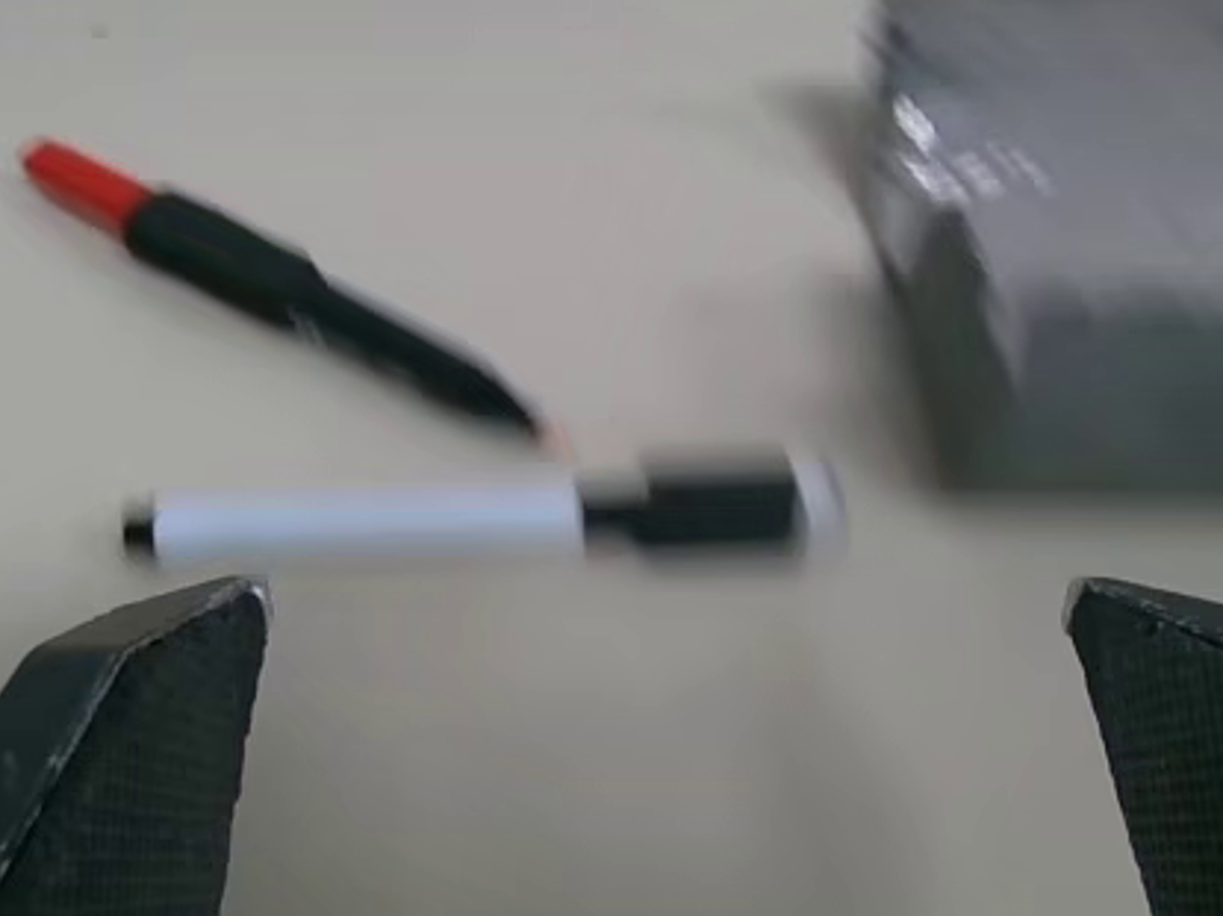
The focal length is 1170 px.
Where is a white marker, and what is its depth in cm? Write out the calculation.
Pixel: (776, 502)
Edges: (124, 517), (840, 502)
Apparent size = sqrt((840 - 124)**2 + (517 - 502)**2) = 716 px
Actual size ~ 10.9 cm
Distance from the camera = focal length * actual size / apparent size = 1170 * 10.9 / 716 = 17.8 cm
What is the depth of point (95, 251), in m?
0.224
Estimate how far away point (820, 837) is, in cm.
13.5
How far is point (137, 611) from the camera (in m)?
0.088
